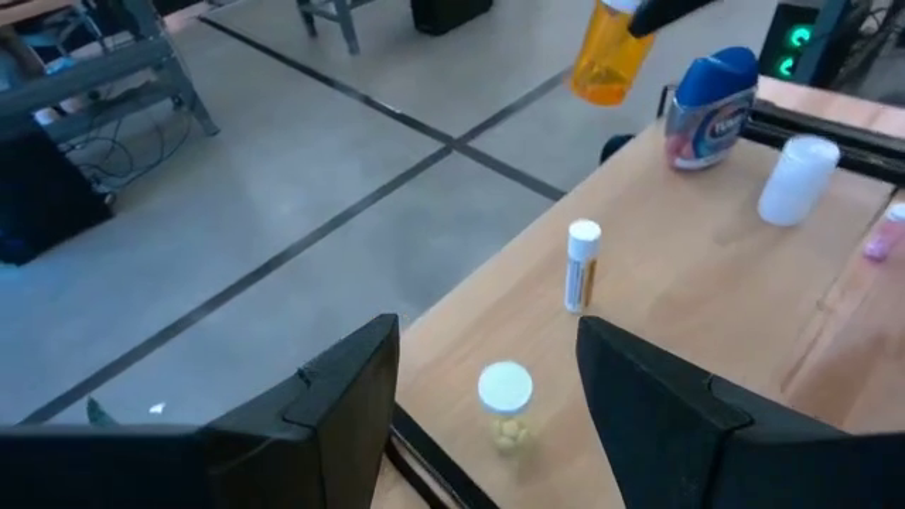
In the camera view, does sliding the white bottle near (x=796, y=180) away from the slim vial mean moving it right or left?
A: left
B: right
B

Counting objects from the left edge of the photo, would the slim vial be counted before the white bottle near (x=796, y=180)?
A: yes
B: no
A

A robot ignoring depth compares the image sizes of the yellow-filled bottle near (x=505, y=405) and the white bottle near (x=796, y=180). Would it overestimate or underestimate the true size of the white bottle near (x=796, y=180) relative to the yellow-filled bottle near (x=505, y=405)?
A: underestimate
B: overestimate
A

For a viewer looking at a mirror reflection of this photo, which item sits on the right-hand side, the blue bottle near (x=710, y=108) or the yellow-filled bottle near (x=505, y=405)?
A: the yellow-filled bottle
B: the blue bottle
A

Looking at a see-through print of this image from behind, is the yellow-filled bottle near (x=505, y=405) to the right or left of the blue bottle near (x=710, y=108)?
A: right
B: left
A

